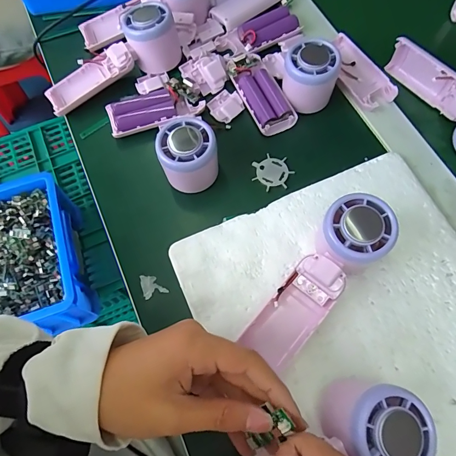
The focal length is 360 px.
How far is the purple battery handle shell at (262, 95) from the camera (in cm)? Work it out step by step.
Opposite edges: (239, 57), (282, 132)
True span: about 9.7 cm
Span in pixels = sqrt((282 - 239)^2 + (132 - 57)^2) = 86 px
Distance = focal length * true span / span in pixels = 360 * 9.7 / 86 = 40.6 cm
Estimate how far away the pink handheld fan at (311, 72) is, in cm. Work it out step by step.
Opposite edges: (311, 38), (311, 113)
True span: about 8.0 cm
Span in pixels = 113 - 38 = 75 px
Distance = focal length * true span / span in pixels = 360 * 8.0 / 75 = 38.4 cm
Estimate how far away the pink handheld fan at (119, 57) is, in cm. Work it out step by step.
Opposite edges: (45, 93), (178, 36)
True span: about 16.7 cm
Span in pixels = sqrt((178 - 45)^2 + (93 - 36)^2) = 145 px
Distance = focal length * true span / span in pixels = 360 * 16.7 / 145 = 41.5 cm
